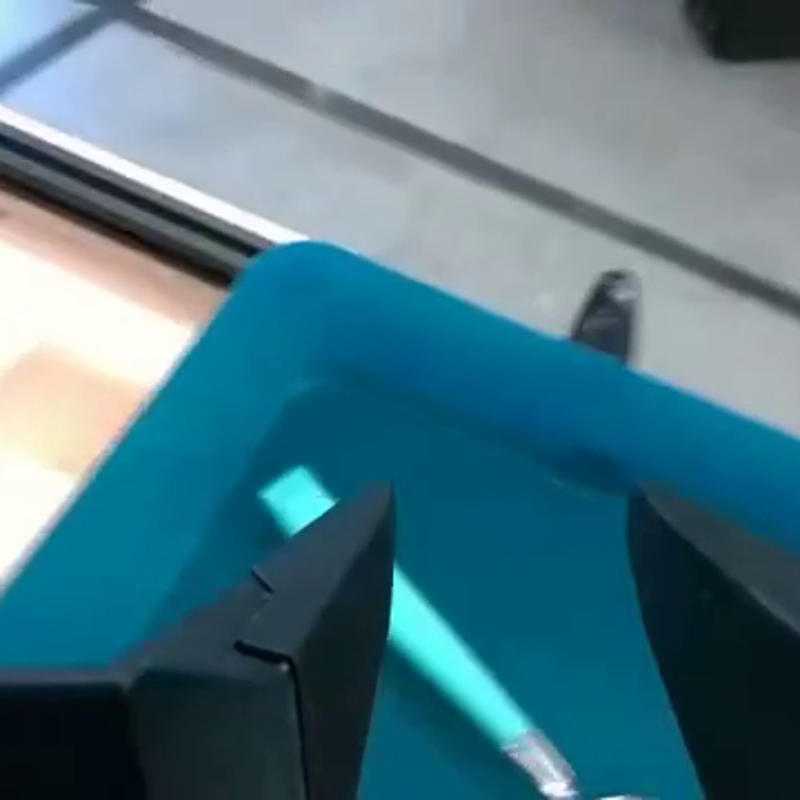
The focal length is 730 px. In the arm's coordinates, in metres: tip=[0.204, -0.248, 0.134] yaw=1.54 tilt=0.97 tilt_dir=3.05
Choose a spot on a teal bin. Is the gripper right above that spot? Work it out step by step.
Teal bin: at (643, 447)
Where the gripper would land: (455, 711)
Offset right in the picture ≈ 0.061 m
Offset up in the picture ≈ 0.080 m
Picture right, in the arm's axes = (cos(yaw), sin(yaw)) = (cos(1.54), sin(1.54)) = (0.031, 1.000)
Picture up, in the arm's axes = (-sin(yaw), cos(yaw)) = (-1.000, 0.031)
Move = offset right × picture right + offset up × picture up = 0.061 × (0.031, 1.000) + 0.080 × (-1.000, 0.031) = (-0.078, 0.063) m
New position = tip + move = (0.204, -0.248) + (-0.078, 0.063) = (0.126, -0.185) m
Distance to move = √((-0.078)² + 0.063²) = 0.100 m
Lined up (within 0.02 m)? 0.100 ≥ 0.02, so no
